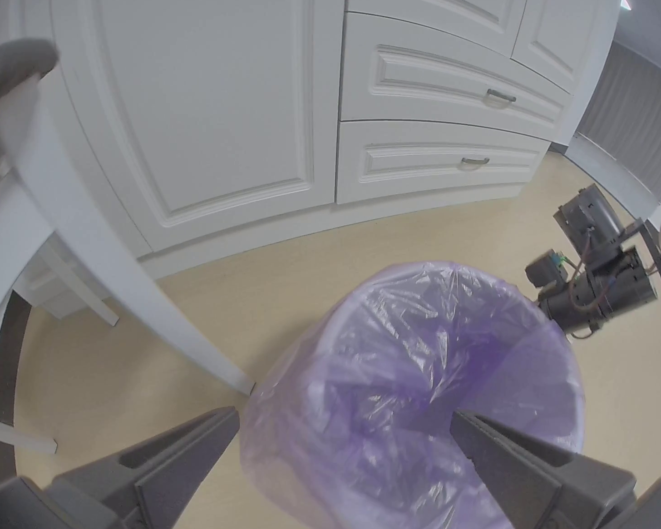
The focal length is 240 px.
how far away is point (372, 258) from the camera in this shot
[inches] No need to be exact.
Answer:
21 in
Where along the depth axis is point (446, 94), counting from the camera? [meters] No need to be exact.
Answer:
0.40 m
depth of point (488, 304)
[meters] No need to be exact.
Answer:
0.20 m
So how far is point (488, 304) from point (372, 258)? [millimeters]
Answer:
347 mm
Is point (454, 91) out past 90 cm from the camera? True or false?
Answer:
false
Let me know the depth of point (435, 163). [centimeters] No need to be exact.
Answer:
53 cm
